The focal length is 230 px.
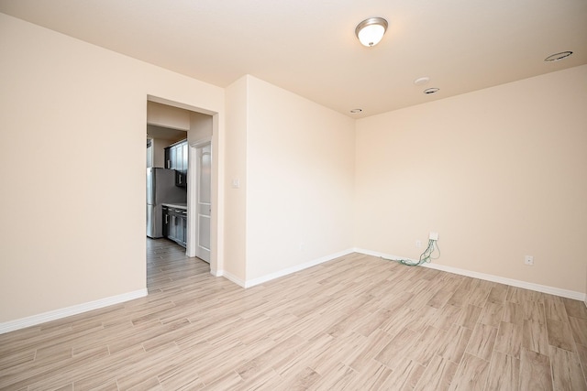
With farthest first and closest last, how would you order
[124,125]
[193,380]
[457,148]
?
1. [457,148]
2. [124,125]
3. [193,380]

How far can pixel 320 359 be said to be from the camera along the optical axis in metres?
1.79

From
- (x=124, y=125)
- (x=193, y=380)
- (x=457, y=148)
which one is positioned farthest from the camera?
(x=457, y=148)

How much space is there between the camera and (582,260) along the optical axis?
2.79 metres

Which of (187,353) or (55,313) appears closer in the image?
(187,353)

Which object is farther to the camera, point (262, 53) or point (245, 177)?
point (245, 177)

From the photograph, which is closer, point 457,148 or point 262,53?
point 262,53

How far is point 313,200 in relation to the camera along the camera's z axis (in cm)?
402

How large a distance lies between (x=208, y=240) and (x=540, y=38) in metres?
4.90

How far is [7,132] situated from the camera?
207cm

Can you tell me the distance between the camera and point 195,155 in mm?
4367

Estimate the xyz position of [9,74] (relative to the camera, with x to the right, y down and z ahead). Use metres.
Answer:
(-2.53, -1.08, 2.07)

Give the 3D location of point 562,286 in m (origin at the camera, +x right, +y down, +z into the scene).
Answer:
(3.34, 1.13, 2.88)

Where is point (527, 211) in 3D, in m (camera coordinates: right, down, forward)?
(3.14, 0.21, 3.12)

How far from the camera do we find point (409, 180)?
4203 mm

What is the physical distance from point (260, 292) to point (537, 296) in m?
3.44

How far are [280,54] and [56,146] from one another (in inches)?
96.7

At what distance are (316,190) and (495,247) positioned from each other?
2741 mm

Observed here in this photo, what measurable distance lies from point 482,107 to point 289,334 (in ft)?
13.3

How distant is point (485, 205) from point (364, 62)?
2717 mm

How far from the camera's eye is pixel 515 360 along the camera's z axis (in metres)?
1.79

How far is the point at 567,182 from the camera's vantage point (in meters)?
2.87

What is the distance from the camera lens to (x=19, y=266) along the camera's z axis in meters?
2.13
